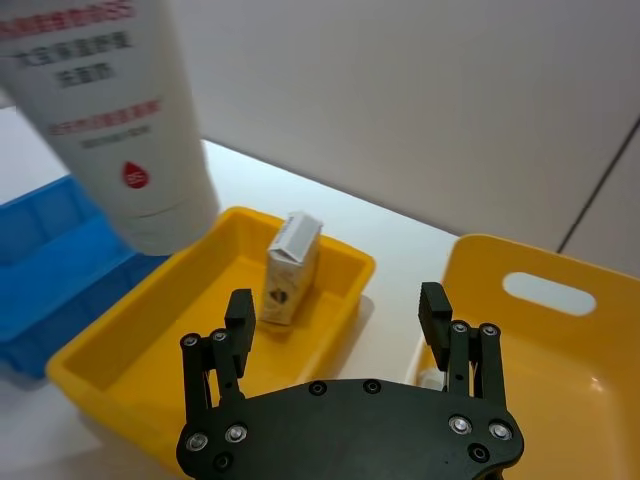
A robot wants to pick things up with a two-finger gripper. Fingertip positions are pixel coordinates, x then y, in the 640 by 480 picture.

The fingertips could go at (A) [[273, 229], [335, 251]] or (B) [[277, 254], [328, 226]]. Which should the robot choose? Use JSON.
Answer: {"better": "A", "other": "finger_hits_object"}

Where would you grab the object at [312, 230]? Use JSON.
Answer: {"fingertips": [[264, 251], [325, 260]]}

